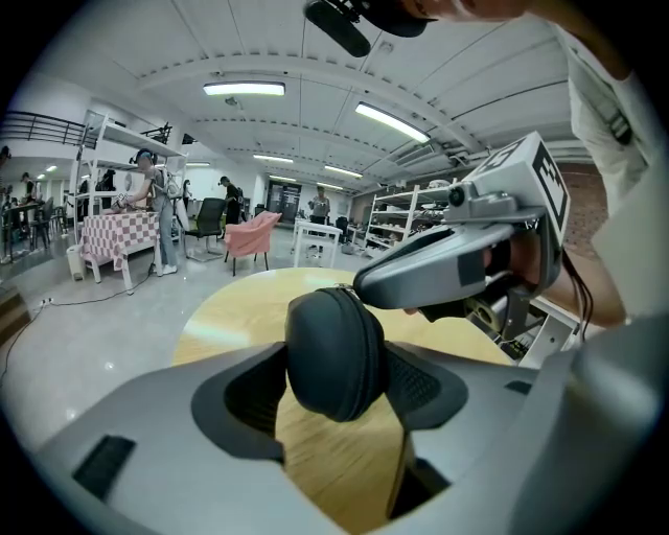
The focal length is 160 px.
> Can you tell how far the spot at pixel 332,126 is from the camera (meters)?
2.697 m from the camera.
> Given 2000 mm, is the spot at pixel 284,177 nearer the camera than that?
no
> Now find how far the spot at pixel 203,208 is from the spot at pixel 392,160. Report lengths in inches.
The distance is about 160.5 in.
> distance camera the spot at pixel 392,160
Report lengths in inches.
Its depth is about 132.7 in.
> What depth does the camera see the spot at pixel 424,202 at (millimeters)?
Roughly 3275 mm from the viewpoint.
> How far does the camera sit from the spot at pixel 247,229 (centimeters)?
Estimated at 204.4 cm.
